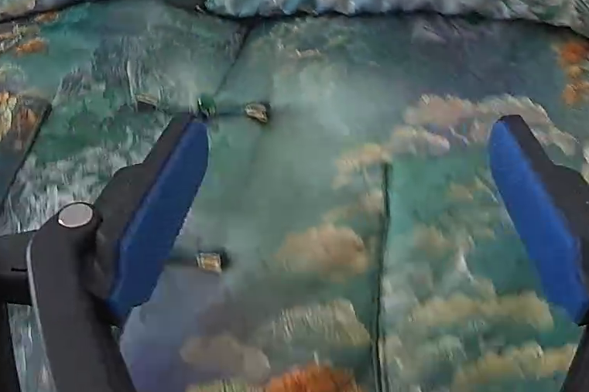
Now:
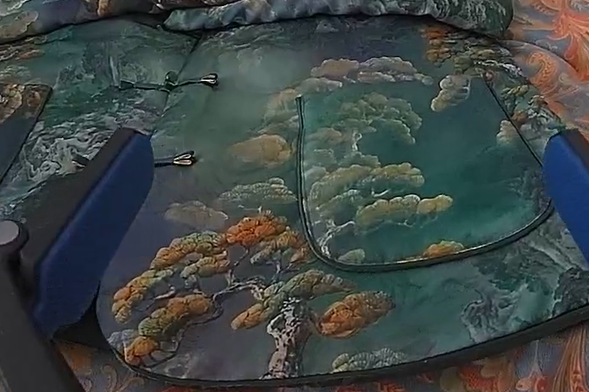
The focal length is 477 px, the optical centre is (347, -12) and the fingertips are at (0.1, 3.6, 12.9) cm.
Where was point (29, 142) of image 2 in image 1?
[17, 187]
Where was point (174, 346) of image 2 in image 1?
out of view
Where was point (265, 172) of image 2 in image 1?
[328, 290]
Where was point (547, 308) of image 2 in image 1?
out of view
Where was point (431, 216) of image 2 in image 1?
[554, 382]
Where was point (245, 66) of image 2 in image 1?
[310, 95]
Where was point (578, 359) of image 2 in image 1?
out of view
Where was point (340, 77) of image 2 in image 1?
[446, 130]
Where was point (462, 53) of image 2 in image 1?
out of view
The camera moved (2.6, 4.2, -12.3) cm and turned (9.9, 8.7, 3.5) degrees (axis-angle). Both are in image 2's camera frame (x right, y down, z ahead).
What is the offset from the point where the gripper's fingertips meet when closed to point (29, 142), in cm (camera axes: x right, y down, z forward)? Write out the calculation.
Match in image 1: (17, 187)
Lens distortion: too large to triangulate
Depth by eye ≈ 26.3 cm
Right of the camera ≈ -21.9 cm
Down from the camera ≈ 10.7 cm
Offset = (right, down, depth) - fingertips = (-21.9, 10.7, 26.3) - (0.1, 3.6, 12.9) = (-22.0, 7.1, 13.4) cm
Would the fingertips close on that exact spot? no
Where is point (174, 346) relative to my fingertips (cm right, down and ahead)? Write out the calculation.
Match in image 1: out of view, so can't triangulate
Depth by eye ≈ 15.9 cm
Right of the camera ≈ -7.8 cm
Down from the camera ≈ 16.2 cm
Offset = (right, down, depth) - fingertips = (-7.8, 16.2, 15.9) - (0.1, 3.6, 12.9) = (-7.9, 12.6, 3.0) cm
Would the fingertips close on that exact spot? no
